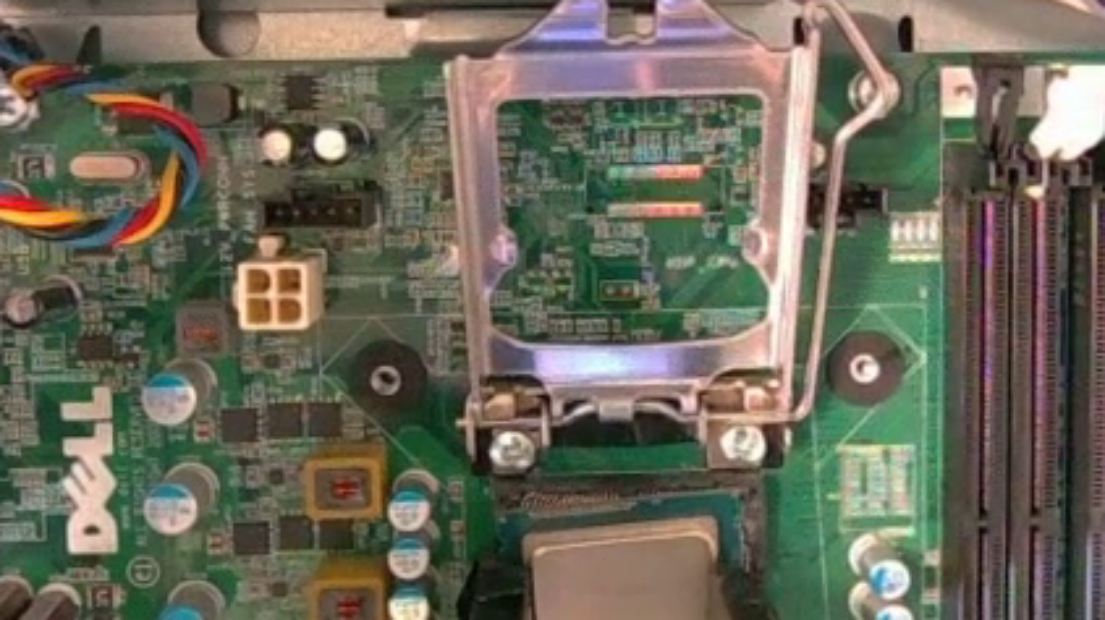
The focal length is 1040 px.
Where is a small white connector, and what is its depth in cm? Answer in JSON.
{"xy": [273, 289], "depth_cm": 14.8}
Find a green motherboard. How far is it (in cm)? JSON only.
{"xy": [888, 485], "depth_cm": 16.7}
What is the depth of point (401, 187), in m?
0.162
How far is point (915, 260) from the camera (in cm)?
16.6
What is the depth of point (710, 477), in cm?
16.3
